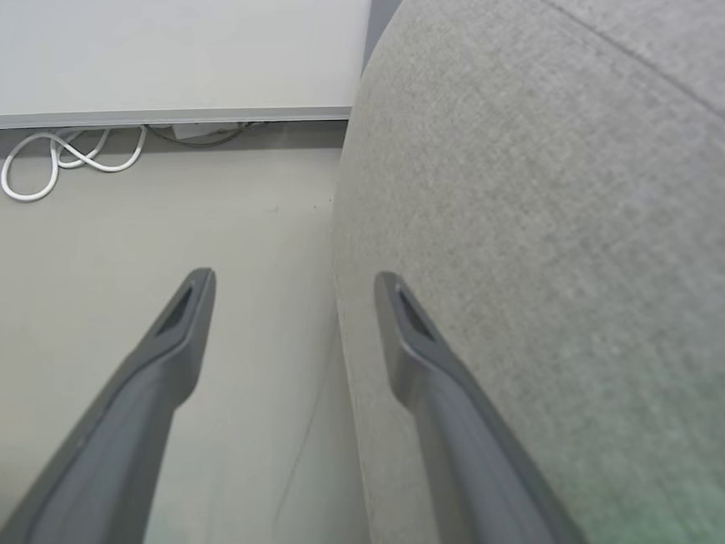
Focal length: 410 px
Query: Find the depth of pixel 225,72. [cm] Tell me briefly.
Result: Looks like 49.2 centimeters.
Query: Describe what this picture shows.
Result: Two grey gripper fingers reach over a pale floor beside a large grey fabric-covered piece that looks like furniture, with a white panel and a looped white cable in the background.
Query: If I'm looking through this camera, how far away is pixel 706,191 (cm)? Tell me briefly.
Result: 8.0 centimeters, roughly.
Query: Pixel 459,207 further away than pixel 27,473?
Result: No.
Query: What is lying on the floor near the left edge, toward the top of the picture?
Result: It is a white cable.
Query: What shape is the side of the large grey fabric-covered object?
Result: Its side is rounded, with a smooth curve.
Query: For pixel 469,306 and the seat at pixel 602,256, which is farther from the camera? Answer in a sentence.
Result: Pixel 469,306 is the more distant one.
